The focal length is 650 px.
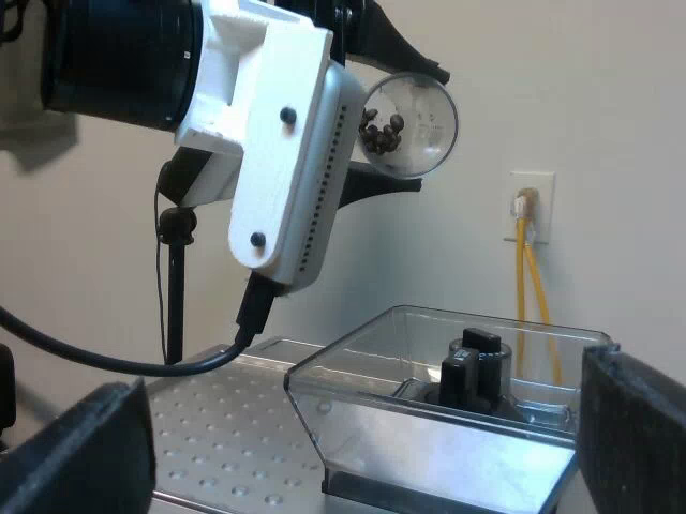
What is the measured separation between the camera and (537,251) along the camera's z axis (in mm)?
1138

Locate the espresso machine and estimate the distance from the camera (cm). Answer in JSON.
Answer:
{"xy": [214, 428], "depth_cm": 38.7}

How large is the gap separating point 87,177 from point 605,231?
46.08 inches

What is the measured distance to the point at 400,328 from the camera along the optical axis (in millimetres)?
424

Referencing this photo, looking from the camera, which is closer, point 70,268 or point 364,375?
point 364,375

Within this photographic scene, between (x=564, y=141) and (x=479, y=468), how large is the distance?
913 mm

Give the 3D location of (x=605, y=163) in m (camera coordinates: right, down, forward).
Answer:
(0.408, -0.171, 1.066)

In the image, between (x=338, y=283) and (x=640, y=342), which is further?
(x=338, y=283)

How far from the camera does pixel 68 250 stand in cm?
164.9

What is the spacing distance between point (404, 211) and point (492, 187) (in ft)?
0.561

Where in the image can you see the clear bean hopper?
(429, 439)

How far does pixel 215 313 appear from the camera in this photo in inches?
57.10

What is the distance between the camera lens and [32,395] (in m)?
1.806

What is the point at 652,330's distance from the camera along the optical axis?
1068 mm

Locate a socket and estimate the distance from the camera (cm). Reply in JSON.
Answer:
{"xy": [532, 203], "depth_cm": 110.5}

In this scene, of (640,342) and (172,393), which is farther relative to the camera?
(640,342)

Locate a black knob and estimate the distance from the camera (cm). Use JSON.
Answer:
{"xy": [472, 364], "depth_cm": 32.5}

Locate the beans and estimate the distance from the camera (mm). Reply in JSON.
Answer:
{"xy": [385, 136], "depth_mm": 340}

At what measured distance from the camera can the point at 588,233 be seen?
109.2 cm

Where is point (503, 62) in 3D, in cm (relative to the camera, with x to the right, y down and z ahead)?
(25.3, -34.7, 110.7)

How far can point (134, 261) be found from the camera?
1551 millimetres

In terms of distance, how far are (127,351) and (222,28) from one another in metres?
1.470
